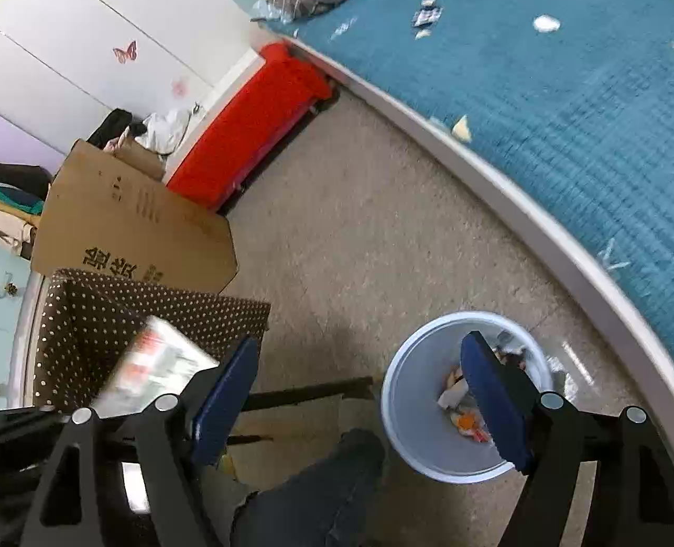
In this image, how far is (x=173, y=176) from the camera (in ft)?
4.042

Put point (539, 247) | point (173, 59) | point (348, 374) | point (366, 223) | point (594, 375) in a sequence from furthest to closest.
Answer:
1. point (173, 59)
2. point (366, 223)
3. point (348, 374)
4. point (594, 375)
5. point (539, 247)

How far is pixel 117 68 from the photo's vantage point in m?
1.020

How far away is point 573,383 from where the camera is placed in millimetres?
486

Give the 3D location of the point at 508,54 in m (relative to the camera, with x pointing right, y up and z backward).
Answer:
(0.221, 0.286, -0.306)

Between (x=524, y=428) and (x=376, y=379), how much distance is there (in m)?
0.719

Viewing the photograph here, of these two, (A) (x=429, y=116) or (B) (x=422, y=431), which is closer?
(A) (x=429, y=116)

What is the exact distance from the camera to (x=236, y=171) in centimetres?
134.4

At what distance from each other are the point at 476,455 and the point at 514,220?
39.9cm

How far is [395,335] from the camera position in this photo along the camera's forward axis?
776mm

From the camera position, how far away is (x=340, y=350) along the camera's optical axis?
864 mm

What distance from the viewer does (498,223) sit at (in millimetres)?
688

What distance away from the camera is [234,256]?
1.333 meters

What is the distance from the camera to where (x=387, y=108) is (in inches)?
21.35

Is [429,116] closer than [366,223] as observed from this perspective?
Yes

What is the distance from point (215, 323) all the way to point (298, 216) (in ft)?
2.457

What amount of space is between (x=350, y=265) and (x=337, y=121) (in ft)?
2.160

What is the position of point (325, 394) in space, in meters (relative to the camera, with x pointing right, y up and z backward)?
(-0.024, -0.230, -0.585)

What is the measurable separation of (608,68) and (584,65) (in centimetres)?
3.2

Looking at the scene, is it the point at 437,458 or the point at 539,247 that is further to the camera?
the point at 437,458

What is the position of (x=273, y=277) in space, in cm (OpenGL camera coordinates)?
(-22.6, -1.4, -113.7)

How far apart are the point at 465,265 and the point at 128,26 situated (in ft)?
5.477

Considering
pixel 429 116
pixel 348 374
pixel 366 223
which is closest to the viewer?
pixel 429 116
